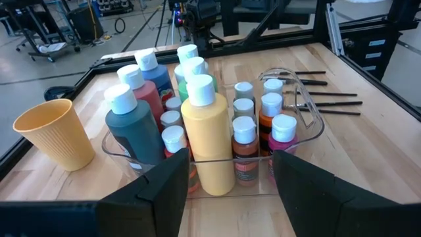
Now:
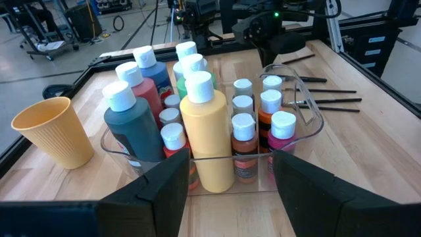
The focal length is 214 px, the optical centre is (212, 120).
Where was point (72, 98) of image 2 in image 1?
[73, 100]
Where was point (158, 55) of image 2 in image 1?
[159, 57]
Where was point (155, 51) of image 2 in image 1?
[156, 54]
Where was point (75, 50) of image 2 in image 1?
[77, 51]
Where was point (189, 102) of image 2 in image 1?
[190, 105]
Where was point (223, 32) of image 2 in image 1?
[224, 35]
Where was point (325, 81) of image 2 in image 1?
[326, 84]
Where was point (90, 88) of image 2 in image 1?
[91, 90]
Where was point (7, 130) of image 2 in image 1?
[8, 131]
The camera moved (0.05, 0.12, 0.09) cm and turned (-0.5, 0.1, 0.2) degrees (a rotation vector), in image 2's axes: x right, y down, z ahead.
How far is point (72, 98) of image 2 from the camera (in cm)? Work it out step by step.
Same point in image 1: (73, 100)
Lens distortion: small
With the camera's turn undone = (73, 100) rotated by (0.5, -0.1, -0.2) degrees = (72, 99)
Parallax in y = 99 − 98 = 1 px, too small to triangulate
Depth ≈ 57.4 cm
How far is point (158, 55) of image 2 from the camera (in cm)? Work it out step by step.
Same point in image 1: (159, 57)
Lens distortion: small
With the camera's turn undone = (159, 57) rotated by (0.5, -0.1, -0.2) degrees = (158, 55)
Parallax in x = 158 − 158 = 0 px, too small to triangulate
Depth ≈ 68.6 cm
